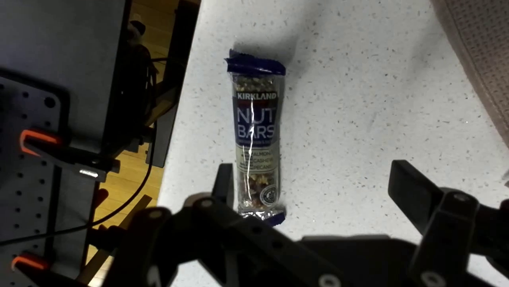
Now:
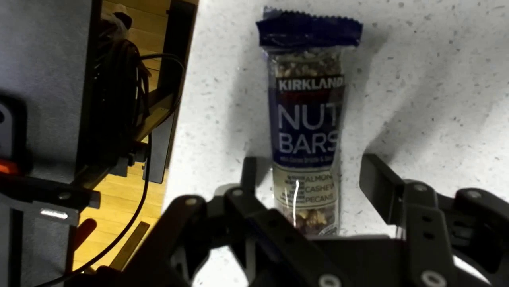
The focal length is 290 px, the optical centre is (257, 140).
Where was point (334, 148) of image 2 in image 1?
[271, 135]
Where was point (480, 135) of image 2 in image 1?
[370, 133]
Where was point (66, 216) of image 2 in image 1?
[96, 175]
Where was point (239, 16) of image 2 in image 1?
[216, 52]
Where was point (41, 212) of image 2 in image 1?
[80, 171]
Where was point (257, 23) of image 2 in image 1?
[225, 59]
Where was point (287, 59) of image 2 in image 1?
[242, 81]
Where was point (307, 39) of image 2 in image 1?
[255, 69]
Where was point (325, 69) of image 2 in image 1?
[264, 88]
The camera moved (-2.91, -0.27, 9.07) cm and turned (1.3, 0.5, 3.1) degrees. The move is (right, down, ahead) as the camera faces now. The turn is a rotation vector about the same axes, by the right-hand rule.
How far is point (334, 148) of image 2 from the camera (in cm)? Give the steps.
Same point in image 1: (271, 135)
Lens distortion: small
With the camera's turn undone = (271, 135) rotated by (-1.3, -0.5, -3.1) degrees = (268, 141)
Disparity in x = 268 - 334 = -66 px
Pixels from centre = 268 - 257 = 11 px
Depth = (focal length · move right - pixels from centre · move ahead) / disparity = (290 · (-2.91) - 11 · 9.07) / (-66) = (-843.9 - 99.77) / (-66) = -943.67 / (-66) = 14.3 cm
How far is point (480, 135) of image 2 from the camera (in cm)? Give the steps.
Same point in image 1: (370, 133)
Lens distortion: small
With the camera's turn undone = (370, 133) rotated by (-1.3, -0.5, -3.1) degrees = (367, 134)
Disparity in x = 367 - 480 = -113 px
Pixels from centre = 367 - 257 = 110 px
Depth = (focal length · move right - pixels from centre · move ahead) / disparity = (290 · (-2.91) - 110 · 9.07) / (-113) = (-843.9 - 997.7) / (-113) = -1841.6 / (-113) = 16.3 cm
